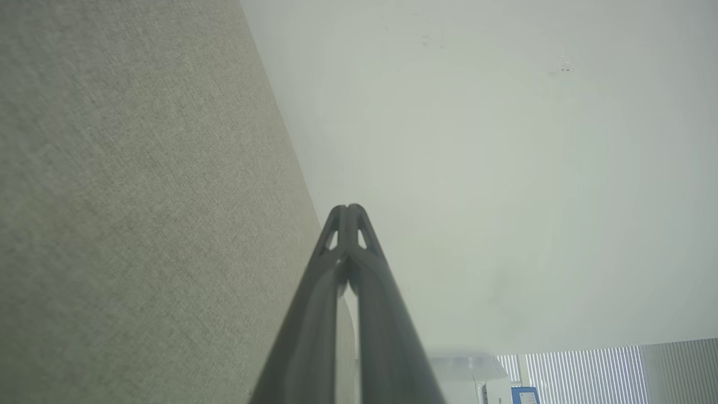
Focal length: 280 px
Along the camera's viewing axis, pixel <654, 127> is 0.56 m out.
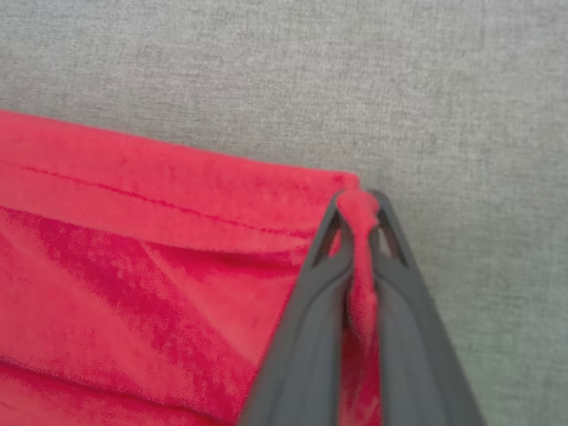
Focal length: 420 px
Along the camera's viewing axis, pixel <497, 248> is 0.13 m out.
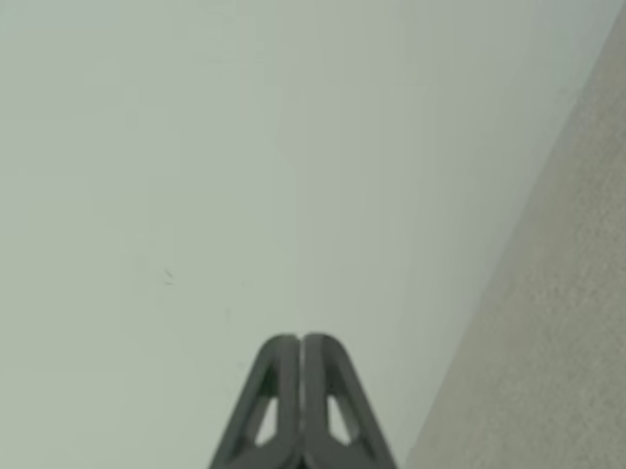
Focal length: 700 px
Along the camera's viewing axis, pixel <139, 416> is 0.79 m out.
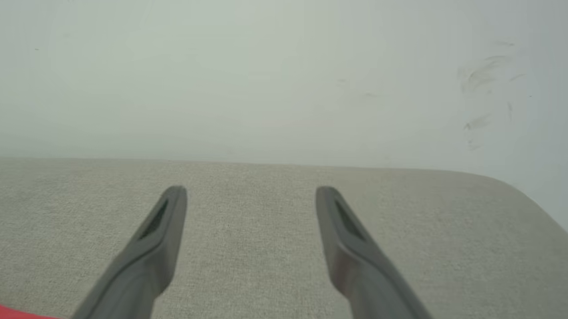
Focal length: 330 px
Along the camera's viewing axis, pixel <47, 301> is 0.26 m out.
